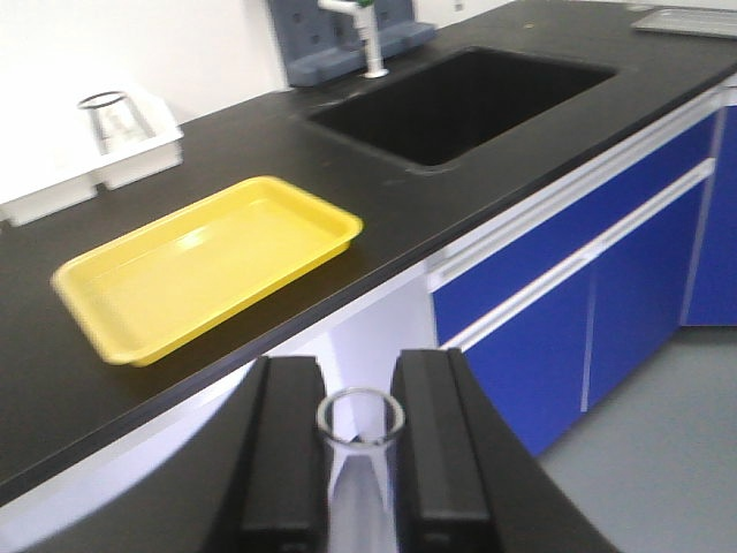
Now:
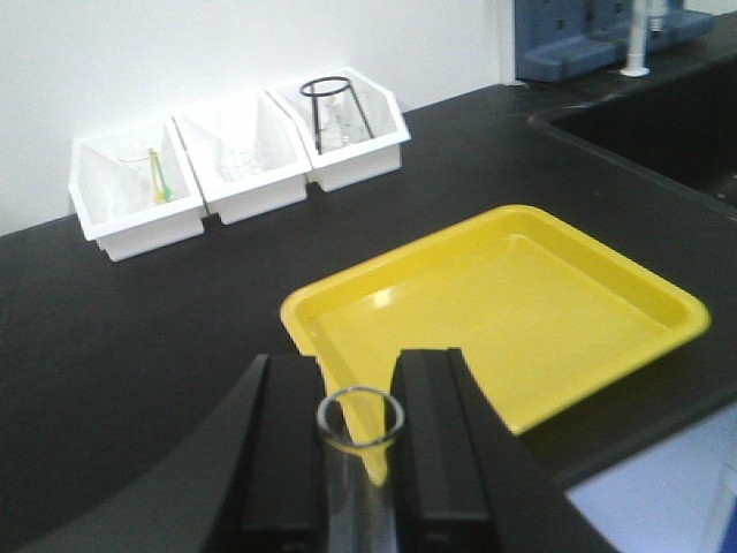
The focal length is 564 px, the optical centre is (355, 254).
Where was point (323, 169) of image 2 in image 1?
[104, 169]
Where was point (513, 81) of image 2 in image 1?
[286, 87]
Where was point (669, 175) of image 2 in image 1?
[419, 154]
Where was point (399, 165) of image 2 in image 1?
[177, 161]
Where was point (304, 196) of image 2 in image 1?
[94, 195]
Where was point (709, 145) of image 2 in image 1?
[447, 128]
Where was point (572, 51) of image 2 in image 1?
[326, 60]
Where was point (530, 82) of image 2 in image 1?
[298, 87]
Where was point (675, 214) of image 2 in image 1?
[374, 171]
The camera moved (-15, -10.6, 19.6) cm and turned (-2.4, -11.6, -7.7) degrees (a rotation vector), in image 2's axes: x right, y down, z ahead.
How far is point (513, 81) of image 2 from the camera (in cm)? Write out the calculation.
Same point in image 1: (286, 87)
Lens distortion: small
With the camera's turn undone = (286, 87) rotated by (2.4, 11.6, 7.7) degrees = (425, 61)
Parallax in x = 425 - 513 = -88 px
Pixels from centre = 425 - 355 = 70 px
Depth = (focal length * move right - pixels from centre * move ahead) / parallax = (564 * (-15) - 70 * 19.6) / (-88) = (-8460 - 1372) / (-88) = -9832 / (-88) = 111.7 cm
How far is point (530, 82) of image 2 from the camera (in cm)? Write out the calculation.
Same point in image 1: (298, 87)
Lens distortion: small
With the camera's turn undone = (298, 87) rotated by (2.4, 11.6, 7.7) degrees = (437, 62)
Parallax in x = 437 - 530 = -93 px
Pixels from centre = 437 - 355 = 82 px
Depth = (focal length * move right - pixels from centre * move ahead) / parallax = (564 * (-15) - 82 * 19.6) / (-93) = (-8460 - 1607.2) / (-93) = -10067.2 / (-93) = 108.2 cm
